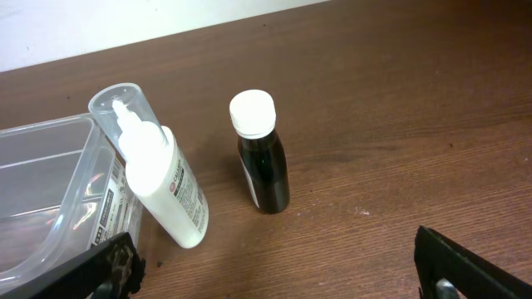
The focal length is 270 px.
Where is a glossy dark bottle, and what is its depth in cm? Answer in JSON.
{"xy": [261, 150], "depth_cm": 19.1}
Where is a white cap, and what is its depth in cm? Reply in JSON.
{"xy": [252, 108], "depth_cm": 17.8}
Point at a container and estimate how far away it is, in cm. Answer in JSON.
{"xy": [69, 203], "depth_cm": 16.2}
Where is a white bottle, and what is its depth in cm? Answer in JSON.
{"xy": [161, 179], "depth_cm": 16.8}
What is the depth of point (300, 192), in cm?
26.0
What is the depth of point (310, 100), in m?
0.352
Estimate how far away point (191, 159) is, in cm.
31.0
